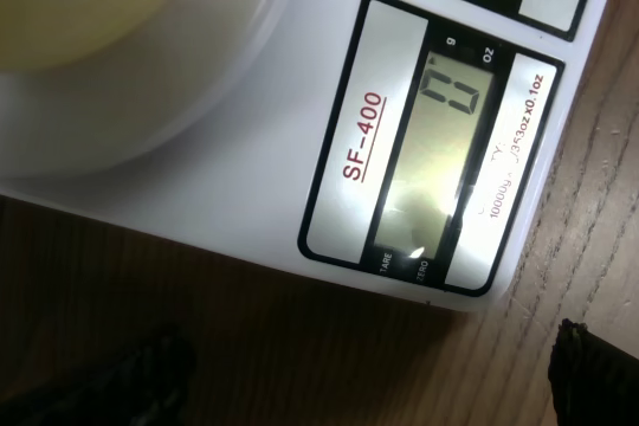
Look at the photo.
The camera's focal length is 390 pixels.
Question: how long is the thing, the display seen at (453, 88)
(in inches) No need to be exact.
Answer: About 2 in, I think.

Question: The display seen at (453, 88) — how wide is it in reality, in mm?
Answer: I'd estimate 18 mm.

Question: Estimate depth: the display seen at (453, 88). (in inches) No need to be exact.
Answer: Around 4 in.

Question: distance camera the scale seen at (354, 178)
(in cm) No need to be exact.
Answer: Its depth is about 10 cm.

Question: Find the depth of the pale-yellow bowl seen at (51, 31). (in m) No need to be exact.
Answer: Around 0.08 m.

